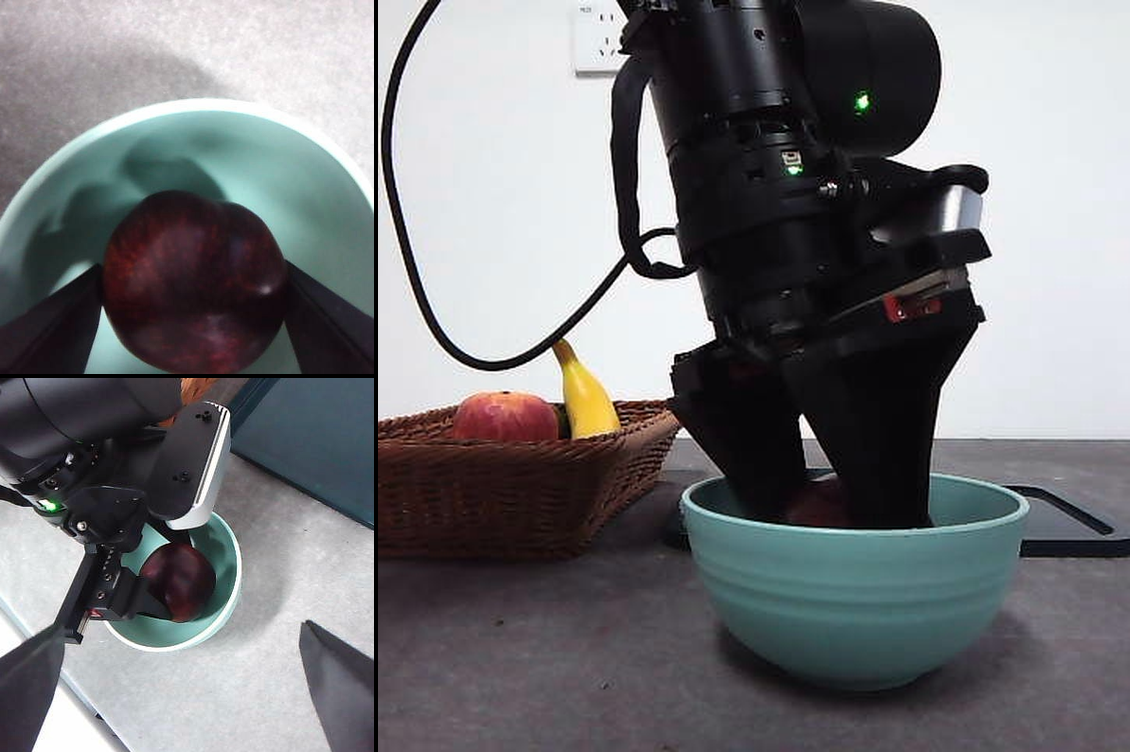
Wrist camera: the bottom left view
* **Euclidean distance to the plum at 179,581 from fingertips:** 17.0 cm
